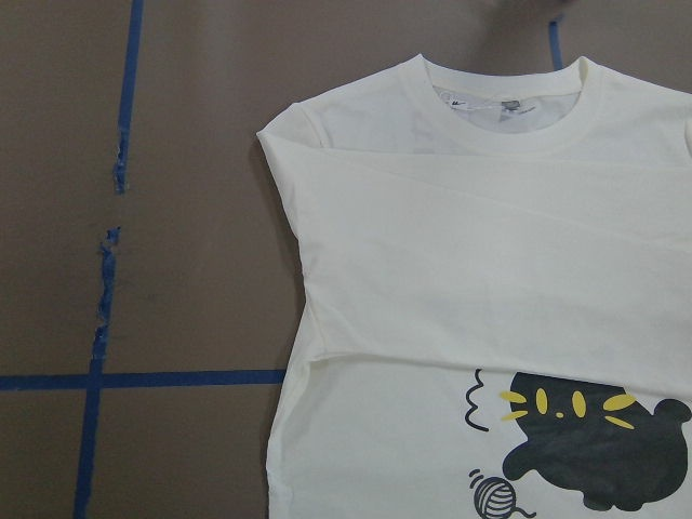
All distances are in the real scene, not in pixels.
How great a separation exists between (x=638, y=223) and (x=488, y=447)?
24.6cm

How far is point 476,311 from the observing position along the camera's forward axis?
402 mm

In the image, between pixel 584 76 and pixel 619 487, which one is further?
pixel 584 76

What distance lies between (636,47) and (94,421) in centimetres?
60.0

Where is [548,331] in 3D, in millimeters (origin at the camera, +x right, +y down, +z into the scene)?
(163, 56, 405)

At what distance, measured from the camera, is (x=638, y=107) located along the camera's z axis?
0.491 meters

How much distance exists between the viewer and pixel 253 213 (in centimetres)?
40.5

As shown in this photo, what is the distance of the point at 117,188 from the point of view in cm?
39.6

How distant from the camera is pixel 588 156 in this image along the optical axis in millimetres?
466

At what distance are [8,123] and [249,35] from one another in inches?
8.39

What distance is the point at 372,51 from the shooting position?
0.469 m

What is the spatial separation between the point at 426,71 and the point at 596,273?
23.6 cm

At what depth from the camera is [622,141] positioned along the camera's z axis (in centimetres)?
47.7

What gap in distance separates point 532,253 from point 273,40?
299mm

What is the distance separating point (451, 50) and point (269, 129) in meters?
0.197

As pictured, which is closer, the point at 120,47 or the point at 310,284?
the point at 310,284

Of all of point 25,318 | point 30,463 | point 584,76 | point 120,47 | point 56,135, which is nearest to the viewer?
point 30,463

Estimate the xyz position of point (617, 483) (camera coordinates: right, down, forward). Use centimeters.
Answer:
(20.2, 16.5, 37.4)

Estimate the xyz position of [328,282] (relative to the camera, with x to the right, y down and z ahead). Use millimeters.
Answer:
(-14, 16, 392)

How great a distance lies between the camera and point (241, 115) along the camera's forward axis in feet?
1.413

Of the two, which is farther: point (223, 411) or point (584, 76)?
point (584, 76)

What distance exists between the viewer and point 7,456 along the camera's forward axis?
0.330 m

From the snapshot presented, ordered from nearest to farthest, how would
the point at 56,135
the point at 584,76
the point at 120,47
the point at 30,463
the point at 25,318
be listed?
1. the point at 30,463
2. the point at 25,318
3. the point at 56,135
4. the point at 120,47
5. the point at 584,76
